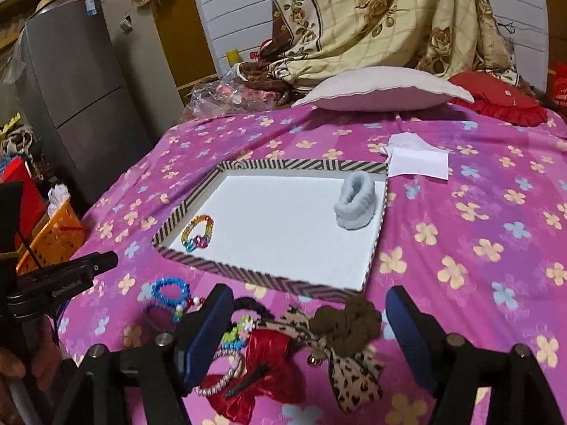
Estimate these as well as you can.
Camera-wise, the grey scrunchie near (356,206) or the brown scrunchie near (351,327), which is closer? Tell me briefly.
Should be the brown scrunchie.
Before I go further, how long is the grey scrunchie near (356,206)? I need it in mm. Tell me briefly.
Best guess, 82 millimeters.
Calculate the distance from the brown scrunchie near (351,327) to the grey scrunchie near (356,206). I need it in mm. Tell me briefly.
Just about 153 millimeters.
